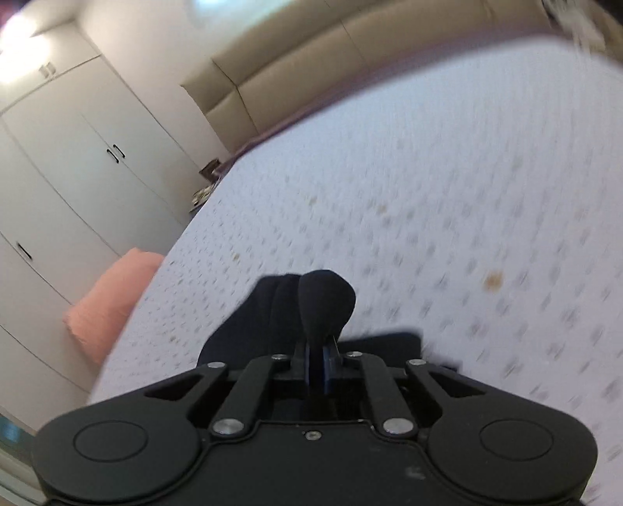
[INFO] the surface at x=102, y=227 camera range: 137 centimetres
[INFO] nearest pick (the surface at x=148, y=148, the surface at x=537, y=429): the surface at x=537, y=429
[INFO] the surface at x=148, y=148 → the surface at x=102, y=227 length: 69 centimetres
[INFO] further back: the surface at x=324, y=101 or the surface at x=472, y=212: the surface at x=324, y=101
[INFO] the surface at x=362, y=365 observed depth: 9 centimetres
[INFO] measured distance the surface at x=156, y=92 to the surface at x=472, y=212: 224 centimetres
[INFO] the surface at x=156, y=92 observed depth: 158 centimetres
